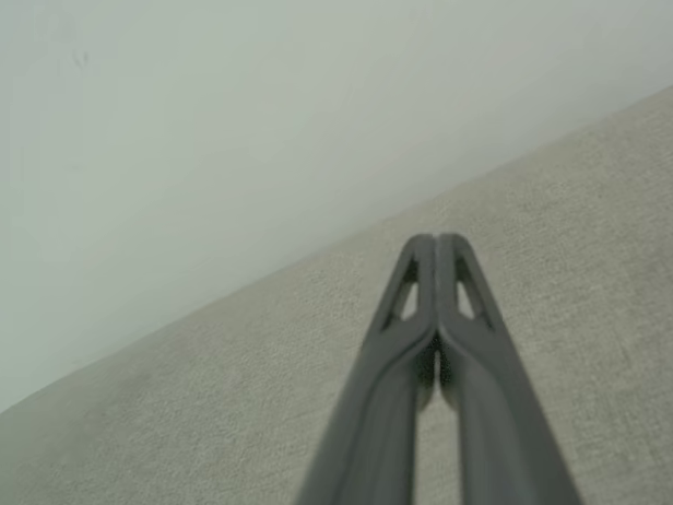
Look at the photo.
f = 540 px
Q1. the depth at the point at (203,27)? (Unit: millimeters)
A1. 571 mm.

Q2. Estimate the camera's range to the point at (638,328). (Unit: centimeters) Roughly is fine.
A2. 21 cm.

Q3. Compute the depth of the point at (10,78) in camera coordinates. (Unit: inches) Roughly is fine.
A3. 25 in.

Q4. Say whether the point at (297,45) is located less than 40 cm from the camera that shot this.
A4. Nope.

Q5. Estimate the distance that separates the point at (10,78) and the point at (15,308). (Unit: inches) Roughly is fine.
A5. 14 in.

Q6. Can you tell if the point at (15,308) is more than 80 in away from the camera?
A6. Nope.

